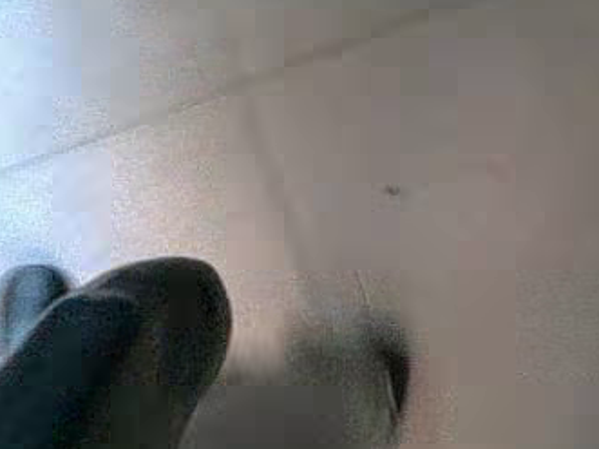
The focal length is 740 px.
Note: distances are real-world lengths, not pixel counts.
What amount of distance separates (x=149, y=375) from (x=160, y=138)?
0.601 meters

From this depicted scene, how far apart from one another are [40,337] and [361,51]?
1.933 ft

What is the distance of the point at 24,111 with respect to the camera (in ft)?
2.235

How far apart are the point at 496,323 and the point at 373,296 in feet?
0.359

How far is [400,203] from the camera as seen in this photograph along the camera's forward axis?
633 mm

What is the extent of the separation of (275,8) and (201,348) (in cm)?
58.6

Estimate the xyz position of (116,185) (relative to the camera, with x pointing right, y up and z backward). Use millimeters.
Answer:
(-157, 34, -669)

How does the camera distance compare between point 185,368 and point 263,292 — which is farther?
point 263,292

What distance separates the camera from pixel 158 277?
87 millimetres

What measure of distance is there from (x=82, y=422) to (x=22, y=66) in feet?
2.213

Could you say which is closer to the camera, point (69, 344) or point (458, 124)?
point (69, 344)

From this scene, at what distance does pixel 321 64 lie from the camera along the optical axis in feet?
2.097

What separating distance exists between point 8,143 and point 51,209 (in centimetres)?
6.9

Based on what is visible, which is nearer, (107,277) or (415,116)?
(107,277)

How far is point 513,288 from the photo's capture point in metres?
0.618

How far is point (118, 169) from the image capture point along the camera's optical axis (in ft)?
2.192

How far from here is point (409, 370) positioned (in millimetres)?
617

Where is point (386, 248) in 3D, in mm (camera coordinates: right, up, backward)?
(76, -21, -635)

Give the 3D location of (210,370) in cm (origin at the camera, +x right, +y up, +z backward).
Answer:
(-1.2, -1.9, -10.0)

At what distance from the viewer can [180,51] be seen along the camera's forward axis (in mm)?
658

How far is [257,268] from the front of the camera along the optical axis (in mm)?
649
